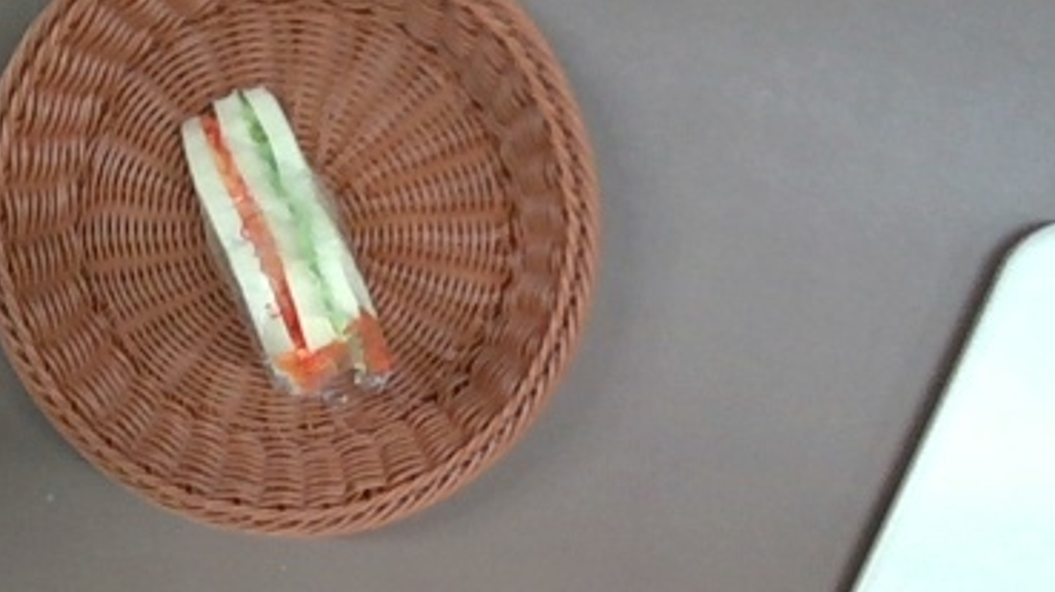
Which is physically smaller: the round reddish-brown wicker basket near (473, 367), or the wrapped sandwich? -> the wrapped sandwich
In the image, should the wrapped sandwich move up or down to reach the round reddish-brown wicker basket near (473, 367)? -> down
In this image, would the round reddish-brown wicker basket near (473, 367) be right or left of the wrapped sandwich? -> right
